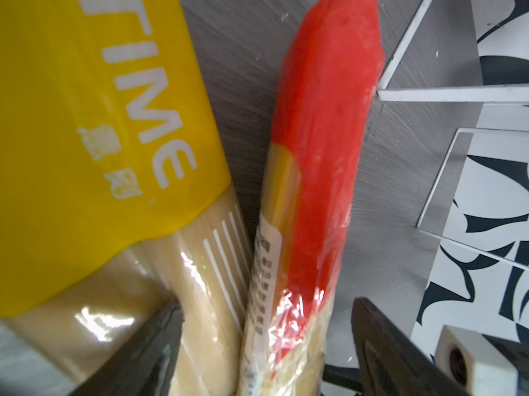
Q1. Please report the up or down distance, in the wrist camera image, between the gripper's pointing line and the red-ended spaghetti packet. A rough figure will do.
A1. Up by 3 inches.

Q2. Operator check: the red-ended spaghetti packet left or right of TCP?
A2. Right.

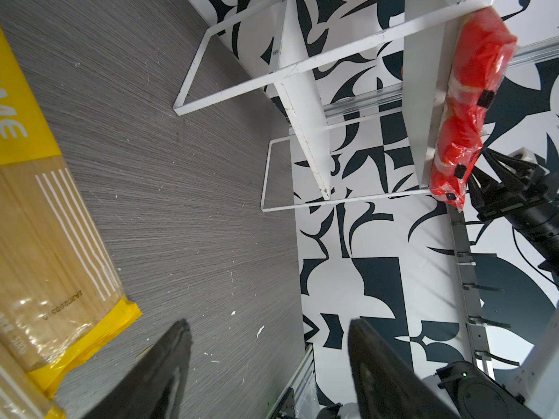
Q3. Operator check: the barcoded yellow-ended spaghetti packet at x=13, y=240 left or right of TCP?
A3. Left.

